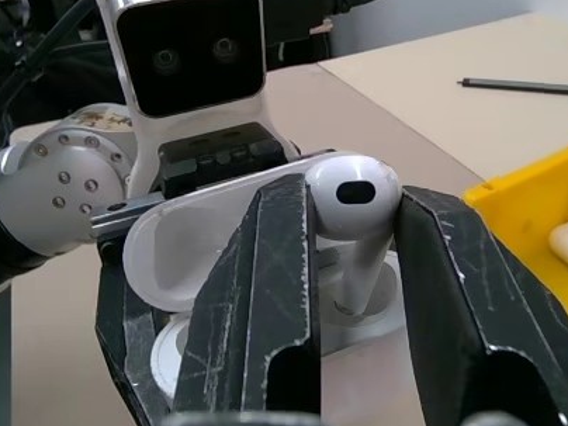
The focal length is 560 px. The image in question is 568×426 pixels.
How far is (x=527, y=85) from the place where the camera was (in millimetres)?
605

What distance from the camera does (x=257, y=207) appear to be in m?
0.08

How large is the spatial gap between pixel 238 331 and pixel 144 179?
0.409ft

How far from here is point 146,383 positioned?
0.12 m

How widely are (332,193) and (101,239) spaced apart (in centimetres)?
7.2

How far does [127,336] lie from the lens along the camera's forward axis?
4.96 inches

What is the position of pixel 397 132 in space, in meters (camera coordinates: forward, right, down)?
(0.545, 0.113, -0.080)

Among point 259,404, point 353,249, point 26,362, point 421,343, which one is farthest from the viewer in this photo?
point 26,362

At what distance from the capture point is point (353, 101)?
0.61 meters

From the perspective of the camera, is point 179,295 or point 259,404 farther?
point 179,295

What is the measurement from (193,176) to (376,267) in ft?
0.21

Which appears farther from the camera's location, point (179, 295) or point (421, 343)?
point (179, 295)

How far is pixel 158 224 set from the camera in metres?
0.13

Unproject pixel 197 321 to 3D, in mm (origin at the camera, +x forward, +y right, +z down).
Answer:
(65, -10, 12)

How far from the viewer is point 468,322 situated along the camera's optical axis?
63 millimetres

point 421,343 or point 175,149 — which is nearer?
point 421,343

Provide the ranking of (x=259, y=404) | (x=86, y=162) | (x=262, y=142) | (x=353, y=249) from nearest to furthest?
1. (x=259, y=404)
2. (x=353, y=249)
3. (x=262, y=142)
4. (x=86, y=162)

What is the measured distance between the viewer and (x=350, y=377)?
4.76 inches

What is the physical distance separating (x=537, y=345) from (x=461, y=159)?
46.0 centimetres

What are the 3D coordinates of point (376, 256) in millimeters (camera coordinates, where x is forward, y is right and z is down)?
(105, 17, 8)

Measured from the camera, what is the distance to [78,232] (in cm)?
25.6

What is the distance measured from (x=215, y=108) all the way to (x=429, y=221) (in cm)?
10.1

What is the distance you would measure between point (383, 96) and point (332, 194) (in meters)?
0.55
